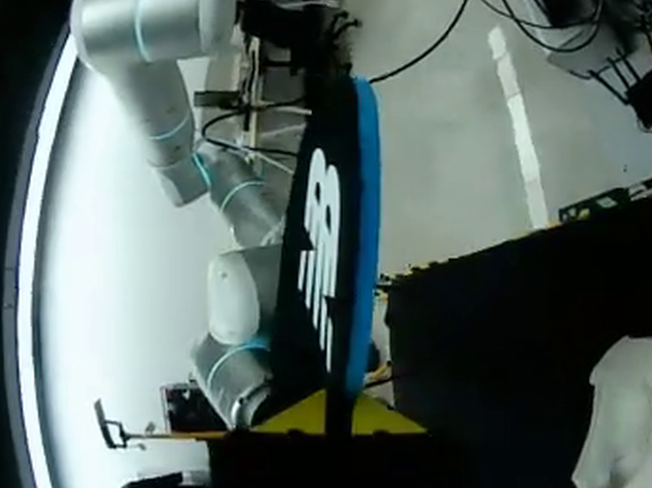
### distance camera the surface at x=493, y=139
Answer in centimeters. Write numbers in words.
One hundred fifty-seven centimetres.

### How long would a straight line from the surface at x=116, y=177 to the surface at x=67, y=412 be in centimeters? Write numbers in words.
One hundred ninety-seven centimetres.

### Tell me the distance from the camera to the surface at x=175, y=97. Answer in centimeters. Write numbers in words.
Forty-nine centimetres.

